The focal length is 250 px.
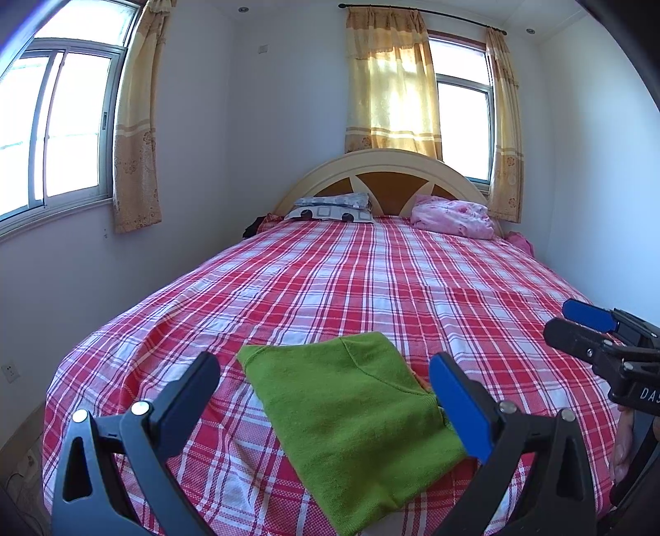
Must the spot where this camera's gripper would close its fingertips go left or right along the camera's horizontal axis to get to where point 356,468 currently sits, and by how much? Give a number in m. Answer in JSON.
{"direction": "right", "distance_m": 0.032}

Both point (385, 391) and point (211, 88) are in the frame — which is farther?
point (211, 88)

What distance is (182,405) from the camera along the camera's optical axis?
70 millimetres

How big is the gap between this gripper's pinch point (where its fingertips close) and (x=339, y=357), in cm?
22.7

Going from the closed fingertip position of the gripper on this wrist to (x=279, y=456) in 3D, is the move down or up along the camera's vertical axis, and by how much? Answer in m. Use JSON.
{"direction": "down", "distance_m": 0.160}

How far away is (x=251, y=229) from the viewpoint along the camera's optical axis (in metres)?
1.95

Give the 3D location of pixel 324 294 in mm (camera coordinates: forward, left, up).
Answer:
(619, -3, -35)

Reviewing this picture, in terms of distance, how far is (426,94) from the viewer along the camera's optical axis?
5.025 feet

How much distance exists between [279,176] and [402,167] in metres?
1.03

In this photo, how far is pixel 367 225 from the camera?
155.2 centimetres

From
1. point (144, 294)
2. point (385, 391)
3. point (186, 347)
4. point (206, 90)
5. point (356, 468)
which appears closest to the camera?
point (356, 468)

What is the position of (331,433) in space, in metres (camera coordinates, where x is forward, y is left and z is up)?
(0.228, -0.009, -0.160)

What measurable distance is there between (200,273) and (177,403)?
2.490ft

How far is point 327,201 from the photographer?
172.5 cm

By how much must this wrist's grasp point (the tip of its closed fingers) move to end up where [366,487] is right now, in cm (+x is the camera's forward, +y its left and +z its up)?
(4.5, -4.1, -16.0)

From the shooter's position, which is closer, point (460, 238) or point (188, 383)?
point (188, 383)

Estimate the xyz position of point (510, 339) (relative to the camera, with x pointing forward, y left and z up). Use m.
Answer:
(0.410, -0.390, -0.126)

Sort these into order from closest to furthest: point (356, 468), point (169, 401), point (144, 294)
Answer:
point (169, 401) → point (356, 468) → point (144, 294)

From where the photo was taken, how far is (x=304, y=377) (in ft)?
1.01

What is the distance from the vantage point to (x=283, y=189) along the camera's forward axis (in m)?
2.06

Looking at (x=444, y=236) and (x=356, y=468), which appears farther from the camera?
(x=444, y=236)

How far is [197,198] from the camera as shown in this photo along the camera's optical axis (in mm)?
1662

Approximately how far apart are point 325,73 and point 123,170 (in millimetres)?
1754

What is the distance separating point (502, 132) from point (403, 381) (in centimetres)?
223.0

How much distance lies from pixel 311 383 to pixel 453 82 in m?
2.47

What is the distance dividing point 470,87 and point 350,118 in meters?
1.19

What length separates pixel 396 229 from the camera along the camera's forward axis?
57.41 inches
